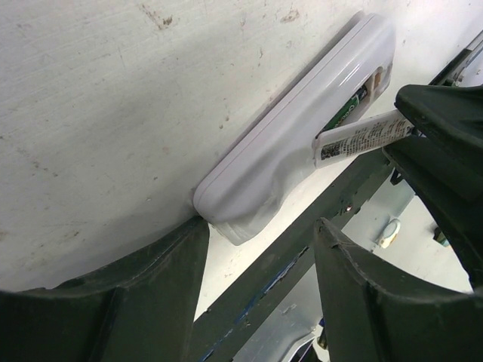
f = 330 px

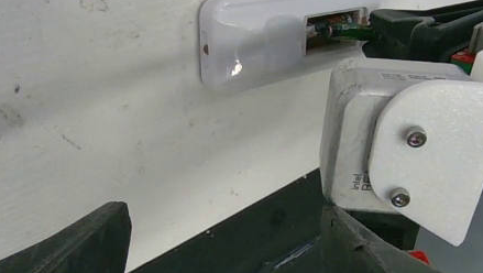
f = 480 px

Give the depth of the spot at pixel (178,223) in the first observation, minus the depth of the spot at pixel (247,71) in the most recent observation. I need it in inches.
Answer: -4.2 inches
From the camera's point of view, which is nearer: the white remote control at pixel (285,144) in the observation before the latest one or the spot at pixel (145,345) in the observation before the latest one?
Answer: The spot at pixel (145,345) in the observation before the latest one
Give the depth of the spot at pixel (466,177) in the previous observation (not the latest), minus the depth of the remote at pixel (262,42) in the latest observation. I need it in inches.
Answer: -4.0 inches
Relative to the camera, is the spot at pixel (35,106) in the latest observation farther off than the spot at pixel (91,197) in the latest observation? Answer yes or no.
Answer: No
